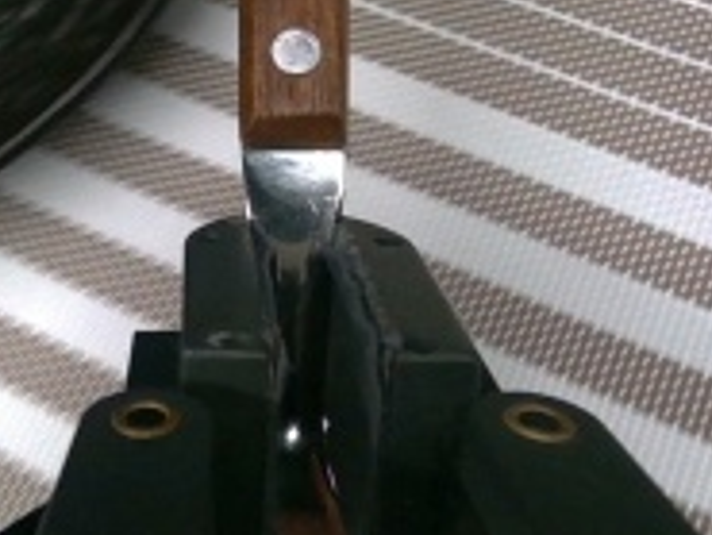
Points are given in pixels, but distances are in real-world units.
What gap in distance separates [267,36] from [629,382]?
106 millimetres

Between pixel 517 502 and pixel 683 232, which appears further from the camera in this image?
pixel 683 232

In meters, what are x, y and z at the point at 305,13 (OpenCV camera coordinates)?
(-0.005, -0.025, 0.080)

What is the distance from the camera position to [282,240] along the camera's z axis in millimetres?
87

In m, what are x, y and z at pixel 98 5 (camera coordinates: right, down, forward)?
(-0.049, -0.050, 0.153)

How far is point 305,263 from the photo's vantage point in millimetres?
87

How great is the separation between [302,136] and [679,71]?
12.0 cm

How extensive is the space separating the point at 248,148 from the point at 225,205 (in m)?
0.083

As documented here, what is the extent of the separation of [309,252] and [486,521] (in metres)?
0.033

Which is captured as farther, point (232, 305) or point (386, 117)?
point (386, 117)

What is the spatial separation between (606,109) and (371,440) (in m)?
0.118

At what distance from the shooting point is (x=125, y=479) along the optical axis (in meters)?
0.061

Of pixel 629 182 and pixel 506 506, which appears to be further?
pixel 629 182

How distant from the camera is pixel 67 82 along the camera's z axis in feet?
0.473

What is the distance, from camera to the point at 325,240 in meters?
0.088

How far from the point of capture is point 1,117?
0.469ft

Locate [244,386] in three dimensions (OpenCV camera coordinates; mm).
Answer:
(-10, 10, 73)

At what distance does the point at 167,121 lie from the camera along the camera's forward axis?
0.553 ft

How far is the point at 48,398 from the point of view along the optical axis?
0.497 feet

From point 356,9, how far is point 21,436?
0.361 ft

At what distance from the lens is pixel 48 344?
15.4 cm
